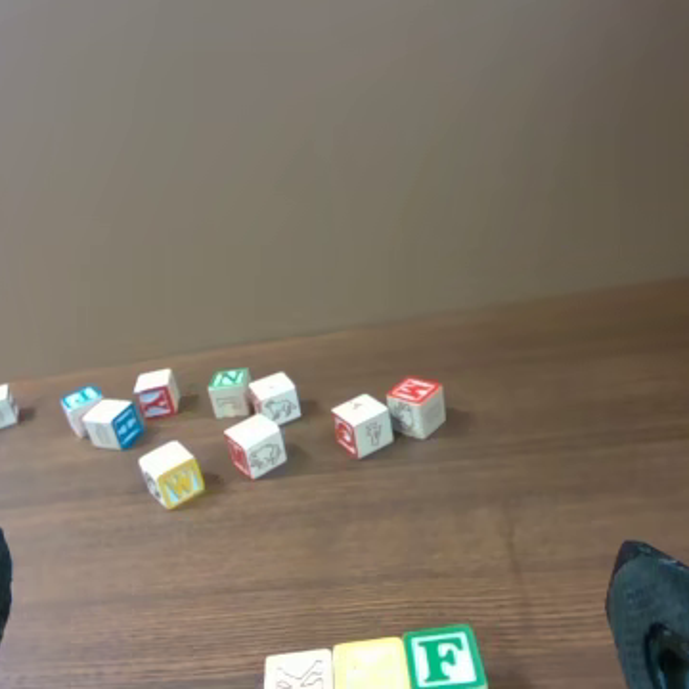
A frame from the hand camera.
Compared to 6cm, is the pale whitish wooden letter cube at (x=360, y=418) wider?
no
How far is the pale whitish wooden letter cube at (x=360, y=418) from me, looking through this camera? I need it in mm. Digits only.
428
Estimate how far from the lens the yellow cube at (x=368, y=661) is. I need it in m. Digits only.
0.256
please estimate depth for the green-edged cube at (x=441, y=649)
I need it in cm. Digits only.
25.5
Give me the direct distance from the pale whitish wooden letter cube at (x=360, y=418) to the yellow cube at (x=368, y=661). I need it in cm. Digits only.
19.0
